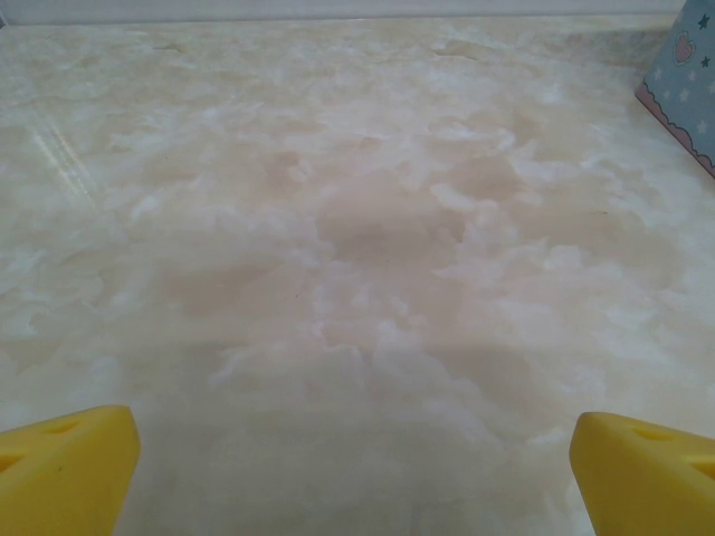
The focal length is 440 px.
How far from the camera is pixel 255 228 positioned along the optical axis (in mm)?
213

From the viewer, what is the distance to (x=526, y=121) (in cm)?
26.6

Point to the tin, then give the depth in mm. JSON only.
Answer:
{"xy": [684, 78], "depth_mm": 244}

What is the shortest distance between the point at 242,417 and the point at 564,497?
110 millimetres

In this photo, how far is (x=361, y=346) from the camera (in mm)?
173

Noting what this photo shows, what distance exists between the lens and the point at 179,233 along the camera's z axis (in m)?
0.211

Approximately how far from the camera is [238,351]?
17.2cm

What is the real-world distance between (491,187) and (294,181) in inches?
4.07

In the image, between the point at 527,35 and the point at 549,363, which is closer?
the point at 549,363

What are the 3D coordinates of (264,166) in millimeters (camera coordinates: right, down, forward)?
(-47, -58, 242)

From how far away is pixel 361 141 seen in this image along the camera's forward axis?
25.5 centimetres

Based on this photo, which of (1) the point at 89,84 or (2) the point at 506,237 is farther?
(1) the point at 89,84

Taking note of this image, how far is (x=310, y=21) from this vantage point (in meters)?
0.355

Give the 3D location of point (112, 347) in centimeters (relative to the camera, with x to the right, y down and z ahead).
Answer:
(-9.5, 3.0, 17.4)

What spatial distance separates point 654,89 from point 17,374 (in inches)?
14.31

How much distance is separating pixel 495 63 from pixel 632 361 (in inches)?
9.10

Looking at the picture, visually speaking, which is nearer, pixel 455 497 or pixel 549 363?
pixel 455 497

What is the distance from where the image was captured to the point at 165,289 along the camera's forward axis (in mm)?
191
